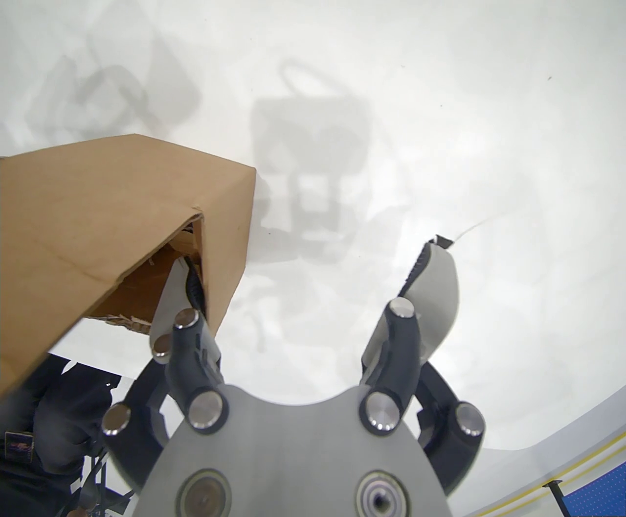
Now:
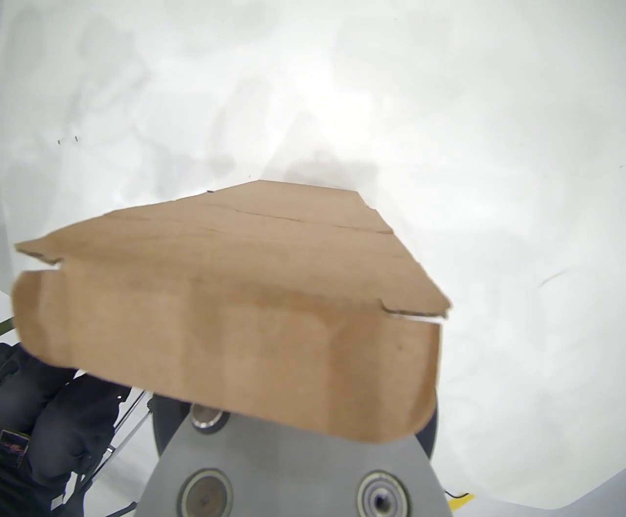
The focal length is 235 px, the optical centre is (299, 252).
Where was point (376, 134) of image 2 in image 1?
[213, 80]
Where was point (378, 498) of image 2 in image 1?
moved
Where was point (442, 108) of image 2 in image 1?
[286, 29]
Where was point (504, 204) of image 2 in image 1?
[395, 148]
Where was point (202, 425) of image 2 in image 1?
on the gripper
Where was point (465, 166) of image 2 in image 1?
[335, 104]
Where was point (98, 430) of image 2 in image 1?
[94, 417]
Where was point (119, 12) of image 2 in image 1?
out of view
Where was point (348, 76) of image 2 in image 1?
[157, 8]
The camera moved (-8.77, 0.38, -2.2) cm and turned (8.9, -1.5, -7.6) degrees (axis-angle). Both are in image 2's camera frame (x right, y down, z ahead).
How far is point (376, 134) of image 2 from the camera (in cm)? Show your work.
In image 1: (213, 80)
Lens distortion: too large to triangulate
Depth by eye ≈ 16.3 cm
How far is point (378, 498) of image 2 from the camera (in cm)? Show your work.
In image 1: it moved, so can't triangulate
Depth by eye ≈ 4.5 cm
